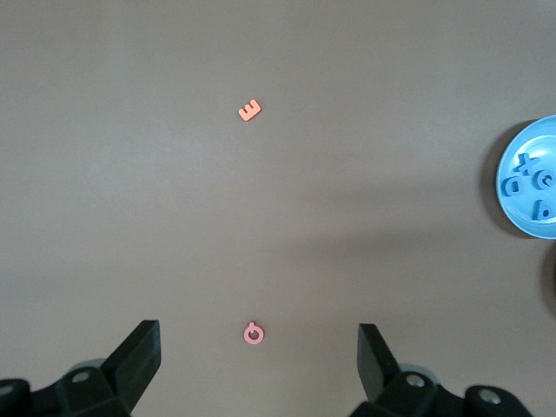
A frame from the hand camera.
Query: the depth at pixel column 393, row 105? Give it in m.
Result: about 0.538 metres
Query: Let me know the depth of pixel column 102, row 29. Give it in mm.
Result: about 516 millimetres
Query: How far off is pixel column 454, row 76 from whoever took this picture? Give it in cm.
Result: about 53.5 centimetres
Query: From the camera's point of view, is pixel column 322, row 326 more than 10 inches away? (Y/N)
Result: Y
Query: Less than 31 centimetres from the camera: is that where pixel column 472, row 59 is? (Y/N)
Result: N
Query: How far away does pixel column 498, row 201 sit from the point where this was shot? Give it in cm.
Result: about 55.8 centimetres
